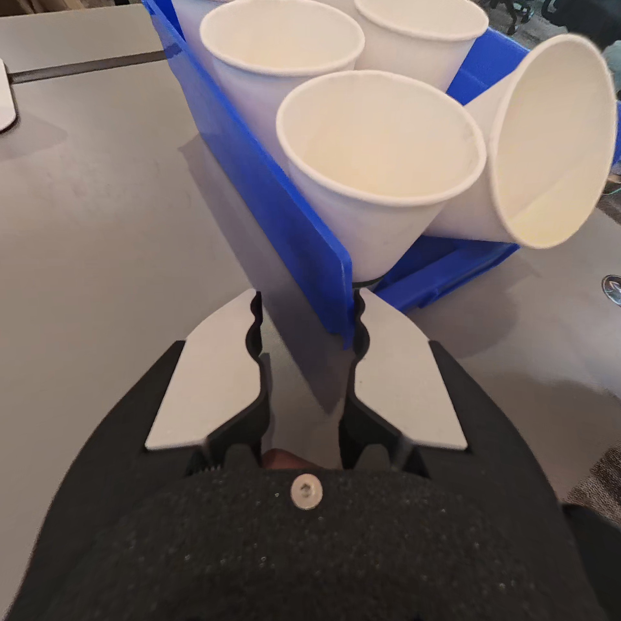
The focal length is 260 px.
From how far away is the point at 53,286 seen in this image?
0.188 meters

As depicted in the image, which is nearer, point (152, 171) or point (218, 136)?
point (218, 136)

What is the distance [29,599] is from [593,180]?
0.248 meters

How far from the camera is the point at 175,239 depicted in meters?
0.214

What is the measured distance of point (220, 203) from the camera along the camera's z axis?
23.5 centimetres

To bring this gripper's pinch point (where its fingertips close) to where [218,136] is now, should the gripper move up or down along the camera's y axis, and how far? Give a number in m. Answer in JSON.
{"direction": "up", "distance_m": 0.116}

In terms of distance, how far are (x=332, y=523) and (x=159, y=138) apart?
0.347m

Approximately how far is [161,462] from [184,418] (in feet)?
0.035

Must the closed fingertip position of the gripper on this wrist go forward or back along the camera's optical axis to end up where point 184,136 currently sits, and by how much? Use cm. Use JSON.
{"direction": "forward", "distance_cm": 12.9}

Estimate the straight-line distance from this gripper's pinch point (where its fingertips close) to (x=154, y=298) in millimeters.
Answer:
122

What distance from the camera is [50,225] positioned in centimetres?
21.1

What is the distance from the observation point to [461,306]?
20.6 cm

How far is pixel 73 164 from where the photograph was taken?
0.796ft

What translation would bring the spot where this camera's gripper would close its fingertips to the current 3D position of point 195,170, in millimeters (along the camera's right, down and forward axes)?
(-110, -126, 108)

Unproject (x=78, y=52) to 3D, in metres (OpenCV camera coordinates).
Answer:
(-0.292, -0.325, 0.328)

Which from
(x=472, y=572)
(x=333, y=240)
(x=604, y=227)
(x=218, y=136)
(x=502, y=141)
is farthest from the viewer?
(x=604, y=227)

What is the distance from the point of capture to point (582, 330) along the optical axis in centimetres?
20.5

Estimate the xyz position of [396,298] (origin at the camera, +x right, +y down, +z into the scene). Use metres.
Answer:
(0.048, -0.007, 0.147)

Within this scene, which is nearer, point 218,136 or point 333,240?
point 333,240

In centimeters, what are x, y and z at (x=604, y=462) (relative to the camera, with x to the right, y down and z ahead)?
(18.5, 9.5, 16.4)

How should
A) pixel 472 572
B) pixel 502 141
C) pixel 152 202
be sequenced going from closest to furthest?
pixel 472 572 → pixel 502 141 → pixel 152 202

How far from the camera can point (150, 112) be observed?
0.286m

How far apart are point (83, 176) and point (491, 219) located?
32.4cm

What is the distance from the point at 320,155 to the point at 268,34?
0.096 m

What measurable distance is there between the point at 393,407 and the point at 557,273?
0.258 m

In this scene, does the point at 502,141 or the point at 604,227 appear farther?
the point at 604,227

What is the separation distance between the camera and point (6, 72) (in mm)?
292
